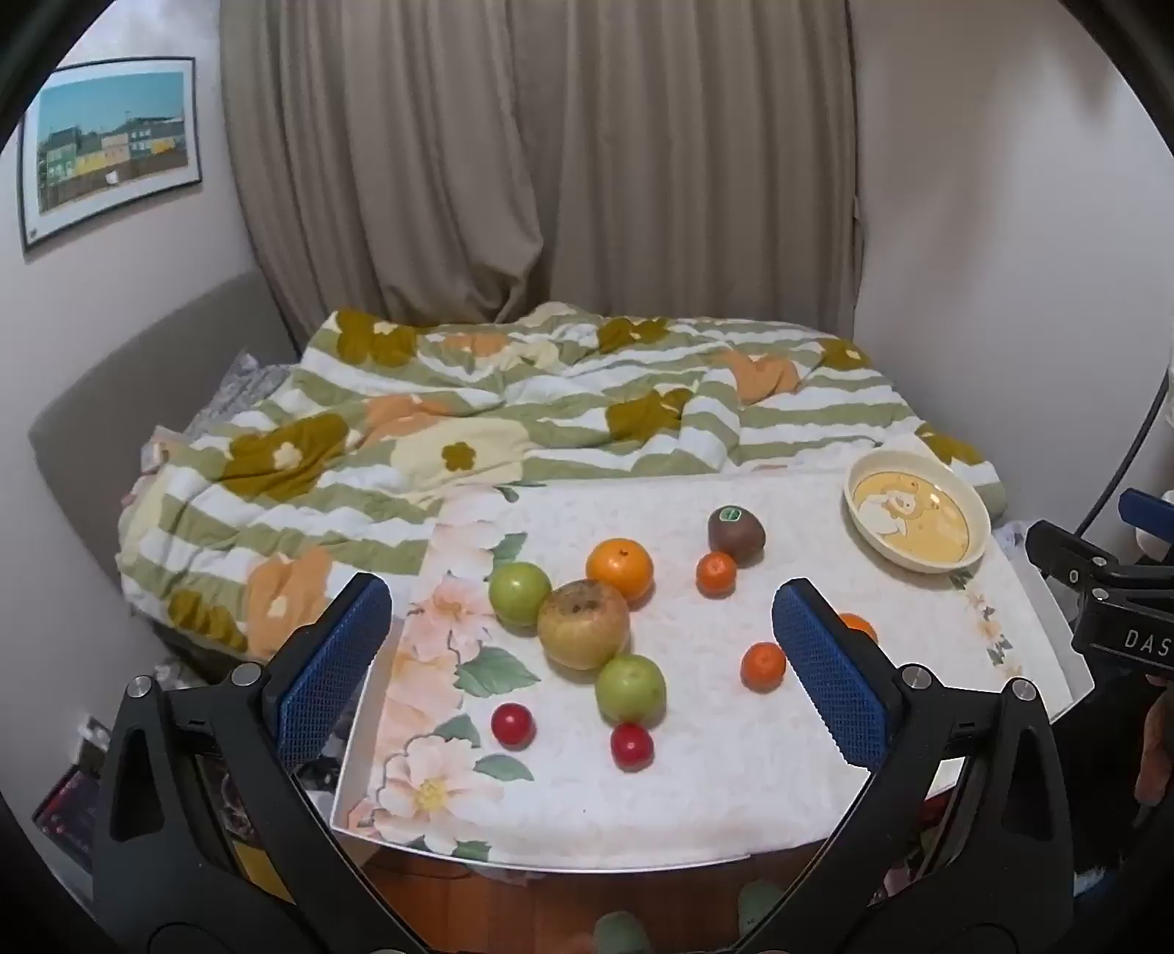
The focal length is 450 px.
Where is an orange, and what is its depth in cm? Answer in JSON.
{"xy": [621, 564], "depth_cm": 36.7}
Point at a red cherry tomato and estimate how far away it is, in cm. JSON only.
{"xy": [511, 723], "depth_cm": 27.6}
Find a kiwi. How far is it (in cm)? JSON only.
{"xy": [735, 531], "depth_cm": 39.7}
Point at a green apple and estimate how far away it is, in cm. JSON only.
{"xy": [519, 588], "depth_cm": 35.2}
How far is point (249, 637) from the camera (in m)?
0.57
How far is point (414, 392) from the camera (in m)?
1.01
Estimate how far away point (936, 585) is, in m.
0.34
